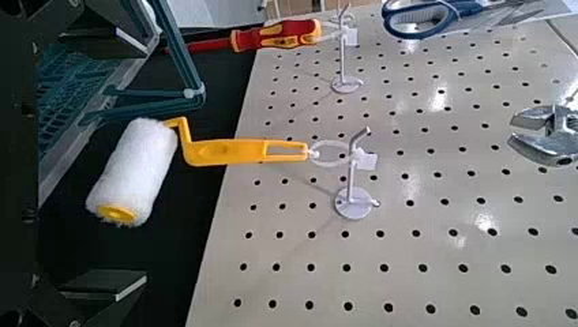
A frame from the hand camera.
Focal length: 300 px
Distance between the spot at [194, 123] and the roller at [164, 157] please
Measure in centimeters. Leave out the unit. 18.3
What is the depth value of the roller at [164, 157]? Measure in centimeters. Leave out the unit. 23.8
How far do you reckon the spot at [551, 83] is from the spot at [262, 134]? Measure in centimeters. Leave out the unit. 32.1
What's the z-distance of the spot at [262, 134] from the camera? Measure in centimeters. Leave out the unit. 34.8
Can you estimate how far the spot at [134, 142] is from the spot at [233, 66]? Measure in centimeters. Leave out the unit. 30.4
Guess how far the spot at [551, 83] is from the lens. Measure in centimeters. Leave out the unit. 31.6
